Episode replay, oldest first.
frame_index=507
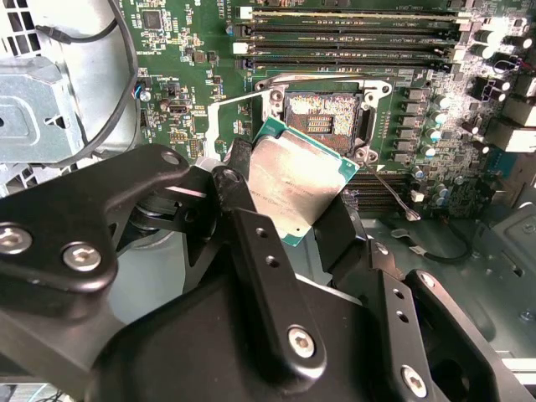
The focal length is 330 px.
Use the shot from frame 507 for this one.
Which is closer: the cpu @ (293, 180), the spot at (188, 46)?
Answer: cpu @ (293, 180)
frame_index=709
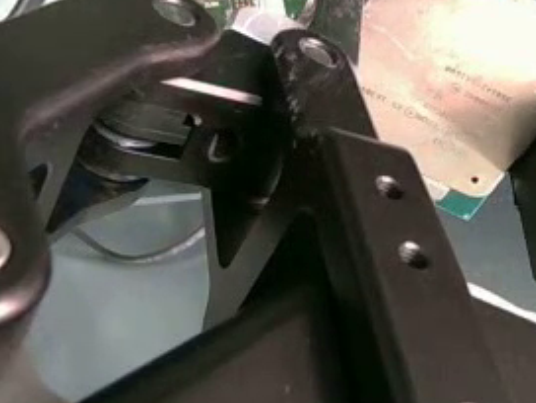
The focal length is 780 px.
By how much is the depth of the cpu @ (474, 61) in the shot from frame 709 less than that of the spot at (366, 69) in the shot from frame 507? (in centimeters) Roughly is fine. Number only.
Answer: 10
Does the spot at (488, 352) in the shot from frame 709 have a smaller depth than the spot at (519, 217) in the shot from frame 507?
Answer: Yes.
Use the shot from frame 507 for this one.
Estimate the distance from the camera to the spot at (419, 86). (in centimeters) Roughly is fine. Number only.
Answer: 25
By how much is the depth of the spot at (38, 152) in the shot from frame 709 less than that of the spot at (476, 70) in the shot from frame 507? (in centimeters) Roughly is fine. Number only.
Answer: 16
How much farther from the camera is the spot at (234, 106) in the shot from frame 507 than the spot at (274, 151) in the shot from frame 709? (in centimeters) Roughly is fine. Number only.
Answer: 14
